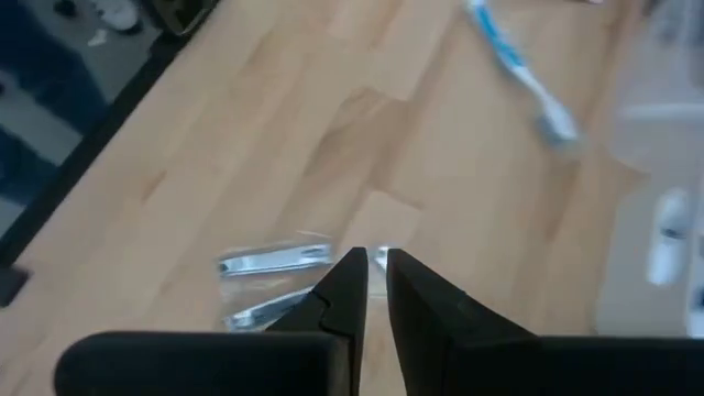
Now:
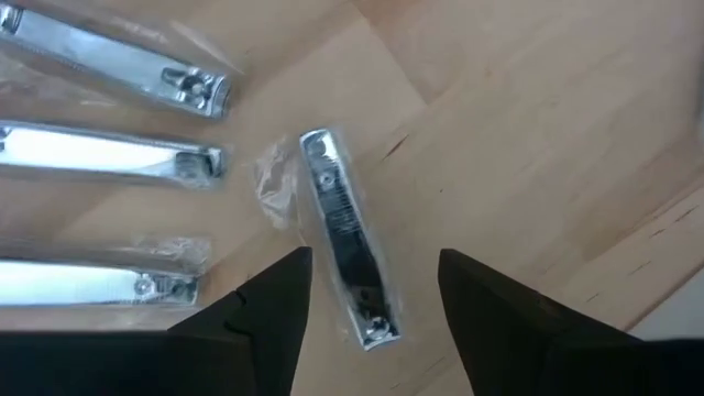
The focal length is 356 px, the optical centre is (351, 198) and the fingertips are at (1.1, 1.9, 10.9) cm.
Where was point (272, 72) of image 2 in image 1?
[343, 232]
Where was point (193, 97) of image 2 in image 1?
[319, 258]
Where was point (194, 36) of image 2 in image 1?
[307, 232]
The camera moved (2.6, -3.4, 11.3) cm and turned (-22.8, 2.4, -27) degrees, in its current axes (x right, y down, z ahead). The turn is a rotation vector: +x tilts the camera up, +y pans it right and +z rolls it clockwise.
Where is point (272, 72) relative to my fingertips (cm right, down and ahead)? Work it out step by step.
Same point in image 1: (343, 232)
Lens distortion: small
Without the rotation = (343, 232) rotated by (22.8, -2.4, 27) degrees = (347, 81)
Disparity in x = 347 - 272 = 75 px
Pixels from centre = 347 - 351 = -4 px
Depth = (focal length × move right - pixels from centre × move ahead) / disparity = (356 × 2.6 - (-4) × 11.3) / 75 = (925.6 - (-45.2)) / 75 = 970.8 / 75 = 12.9 cm
Right of the camera = (x - centre x) × depth / focal length = (272 - 351) × 12.9 / 356 = -2.9 cm
Down from the camera = (y - centre y) × depth / focal length = (72 - 198) × 12.9 / 356 = -4.6 cm
Offset = (right, down, depth) - fingertips = (-2.9, -4.6, 12.9) - (1.1, 1.9, 10.9) = (-4.0, -6.5, 2.0) cm
If I closed now, would that point be between the fingertips? no
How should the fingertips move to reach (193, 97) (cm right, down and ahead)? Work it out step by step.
Same point in image 1: (319, 258)
Lens distortion: small
Without the rotation = (319, 258) rotated by (22.8, -2.4, 27) degrees = (313, 94)
Disparity in x = 313 - 193 = 120 px
Pixels from centre = 313 - 351 = -38 px
Depth = (focal length × move right - pixels from centre × move ahead) / disparity = (356 × 2.6 - (-38) × 11.3) / 120 = (925.6 - (-429.4)) / 120 = 1355 / 120 = 11.3 cm
Right of the camera = (x - centre x) × depth / focal length = (193 - 351) × 11.3 / 356 = -5.0 cm
Down from the camera = (y - centre y) × depth / focal length = (97 - 198) × 11.3 / 356 = -3.2 cm
Offset = (right, down, depth) - fingertips = (-5.0, -3.2, 11.3) - (1.1, 1.9, 10.9) = (-6.1, -5.1, 0.4) cm
If I closed now, would that point be between the fingertips? no
